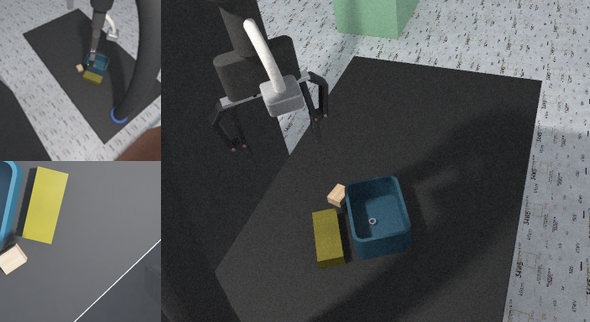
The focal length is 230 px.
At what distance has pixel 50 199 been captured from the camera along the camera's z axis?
0.324 m

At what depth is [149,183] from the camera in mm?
363

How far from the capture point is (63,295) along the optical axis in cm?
39.4

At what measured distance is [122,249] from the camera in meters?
0.386

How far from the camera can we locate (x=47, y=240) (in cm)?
33.9

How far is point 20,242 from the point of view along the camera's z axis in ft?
1.185

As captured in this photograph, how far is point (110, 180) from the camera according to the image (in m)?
0.354

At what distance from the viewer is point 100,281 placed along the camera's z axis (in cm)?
39.6
